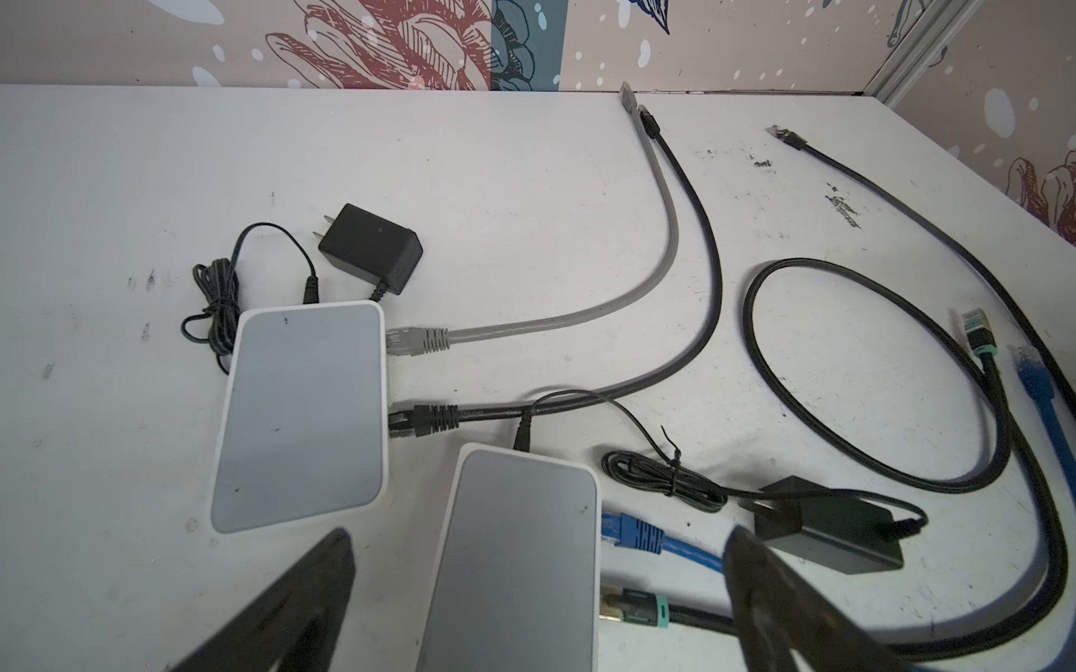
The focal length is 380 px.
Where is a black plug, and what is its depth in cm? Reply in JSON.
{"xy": [367, 246], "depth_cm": 23.1}
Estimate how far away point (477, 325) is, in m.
0.245
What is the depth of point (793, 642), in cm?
7.0
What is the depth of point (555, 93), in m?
0.433
